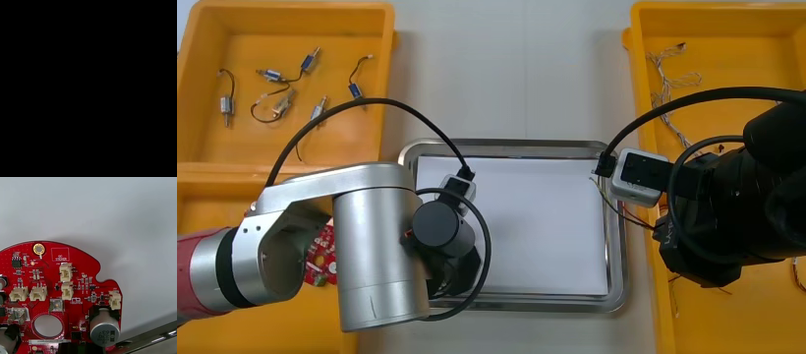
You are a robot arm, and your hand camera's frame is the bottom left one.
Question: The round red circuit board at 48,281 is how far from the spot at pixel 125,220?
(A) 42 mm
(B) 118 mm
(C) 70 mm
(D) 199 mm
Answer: C

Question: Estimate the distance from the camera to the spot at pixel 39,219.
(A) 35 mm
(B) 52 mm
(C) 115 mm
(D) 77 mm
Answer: C

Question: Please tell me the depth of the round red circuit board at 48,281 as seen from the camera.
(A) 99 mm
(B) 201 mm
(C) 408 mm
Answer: A

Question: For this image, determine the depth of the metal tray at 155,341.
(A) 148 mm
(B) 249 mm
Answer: A

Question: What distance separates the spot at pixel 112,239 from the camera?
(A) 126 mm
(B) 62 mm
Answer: A

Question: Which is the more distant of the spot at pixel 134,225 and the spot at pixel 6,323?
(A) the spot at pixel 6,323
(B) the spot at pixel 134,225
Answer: B

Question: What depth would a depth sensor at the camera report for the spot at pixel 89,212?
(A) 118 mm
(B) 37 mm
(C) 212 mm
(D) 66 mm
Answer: A

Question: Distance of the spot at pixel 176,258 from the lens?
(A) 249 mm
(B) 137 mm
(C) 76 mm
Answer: B

